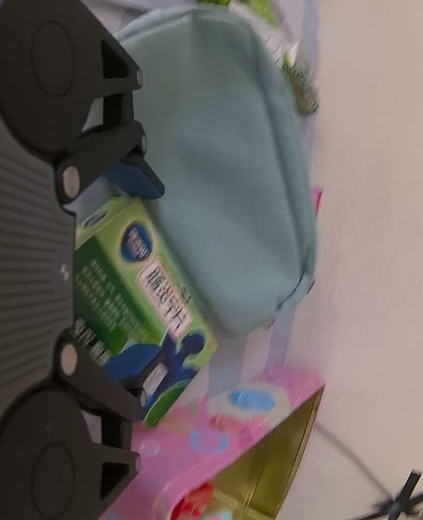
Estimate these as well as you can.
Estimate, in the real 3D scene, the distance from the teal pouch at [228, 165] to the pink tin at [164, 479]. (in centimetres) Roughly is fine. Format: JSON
{"result_cm": 19}
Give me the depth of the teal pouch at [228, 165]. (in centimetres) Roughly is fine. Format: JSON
{"result_cm": 16}
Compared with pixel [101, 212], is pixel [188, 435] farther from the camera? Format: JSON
{"result": true}
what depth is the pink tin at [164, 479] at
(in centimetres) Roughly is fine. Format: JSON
{"result_cm": 14}
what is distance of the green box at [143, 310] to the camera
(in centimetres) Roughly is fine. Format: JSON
{"result_cm": 15}
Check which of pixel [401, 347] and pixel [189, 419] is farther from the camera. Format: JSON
{"result": "pixel [401, 347]"}
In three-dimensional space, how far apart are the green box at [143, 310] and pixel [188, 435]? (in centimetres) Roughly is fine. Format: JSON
{"result_cm": 11}
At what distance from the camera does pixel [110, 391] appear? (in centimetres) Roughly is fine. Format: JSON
{"result_cm": 8}
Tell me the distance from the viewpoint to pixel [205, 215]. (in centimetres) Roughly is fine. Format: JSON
{"result_cm": 17}
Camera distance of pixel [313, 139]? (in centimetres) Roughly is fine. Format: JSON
{"result_cm": 35}
